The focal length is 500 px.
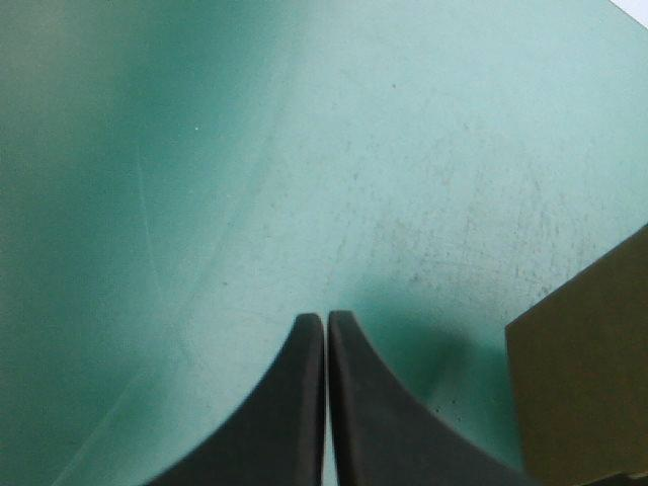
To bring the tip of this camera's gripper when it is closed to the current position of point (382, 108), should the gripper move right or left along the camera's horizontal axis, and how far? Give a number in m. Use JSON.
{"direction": "right", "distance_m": 0.043}

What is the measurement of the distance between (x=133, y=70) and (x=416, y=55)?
8.18 inches

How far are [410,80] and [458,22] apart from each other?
82mm

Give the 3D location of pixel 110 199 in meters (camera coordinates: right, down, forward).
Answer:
(-0.111, -0.010, 0.267)

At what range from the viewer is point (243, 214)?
0.966ft

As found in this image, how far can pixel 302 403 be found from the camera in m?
0.079

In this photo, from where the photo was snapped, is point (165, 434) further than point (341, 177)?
No

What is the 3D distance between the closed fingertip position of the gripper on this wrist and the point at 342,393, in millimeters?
37

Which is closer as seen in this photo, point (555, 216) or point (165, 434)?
point (165, 434)

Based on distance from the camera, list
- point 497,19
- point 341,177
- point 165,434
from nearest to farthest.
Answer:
1. point 165,434
2. point 341,177
3. point 497,19

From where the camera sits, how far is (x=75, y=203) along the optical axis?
260 mm

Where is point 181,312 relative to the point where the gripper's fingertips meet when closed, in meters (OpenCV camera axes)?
(-0.075, 0.018, 0.146)

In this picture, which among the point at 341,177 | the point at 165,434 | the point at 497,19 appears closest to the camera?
the point at 165,434

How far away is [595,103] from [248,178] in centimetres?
33.8

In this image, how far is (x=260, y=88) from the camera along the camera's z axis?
0.322 m

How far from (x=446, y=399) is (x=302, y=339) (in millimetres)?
247

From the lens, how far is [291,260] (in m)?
0.298

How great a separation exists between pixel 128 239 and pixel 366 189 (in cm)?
15.1

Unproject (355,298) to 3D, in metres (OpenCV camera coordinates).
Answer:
(0.022, 0.050, 0.309)

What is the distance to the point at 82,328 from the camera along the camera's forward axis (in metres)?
0.246

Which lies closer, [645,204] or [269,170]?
[269,170]

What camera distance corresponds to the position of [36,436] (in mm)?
227

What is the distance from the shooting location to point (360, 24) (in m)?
0.371

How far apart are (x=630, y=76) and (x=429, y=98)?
24.7cm

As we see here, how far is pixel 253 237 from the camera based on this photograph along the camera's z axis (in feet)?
0.962

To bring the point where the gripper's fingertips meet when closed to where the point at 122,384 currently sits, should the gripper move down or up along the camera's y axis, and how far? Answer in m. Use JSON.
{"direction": "down", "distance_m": 0.050}

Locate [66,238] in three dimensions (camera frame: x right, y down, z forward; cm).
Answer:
(-12.7, 1.0, 25.4)
